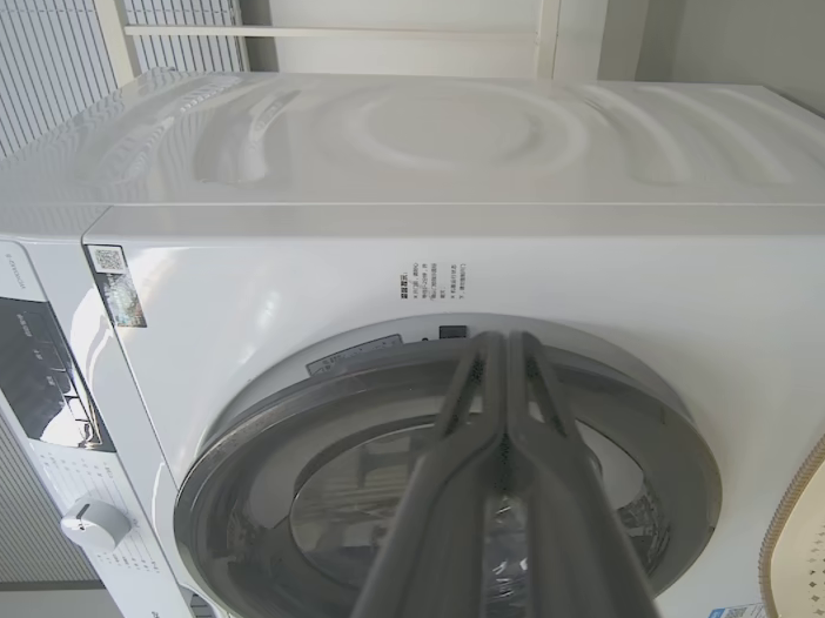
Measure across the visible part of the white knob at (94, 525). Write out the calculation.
Actual size ~ 5.4 cm
Edge pixels: (73, 506), (116, 544)
Apparent size = sqrt((116 - 73)**2 + (544 - 506)**2) = 57 px
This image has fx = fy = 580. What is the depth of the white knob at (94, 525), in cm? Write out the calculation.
Distance from the camera = focal length * actual size / apparent size = 580 * 5.4 / 57 = 54.9 cm
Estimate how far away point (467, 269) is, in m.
0.416
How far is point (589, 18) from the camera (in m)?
1.267
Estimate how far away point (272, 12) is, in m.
1.216
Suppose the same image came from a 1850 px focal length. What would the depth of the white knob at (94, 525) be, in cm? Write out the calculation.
Distance from the camera = focal length * actual size / apparent size = 1850 * 5.4 / 57 = 175.3 cm
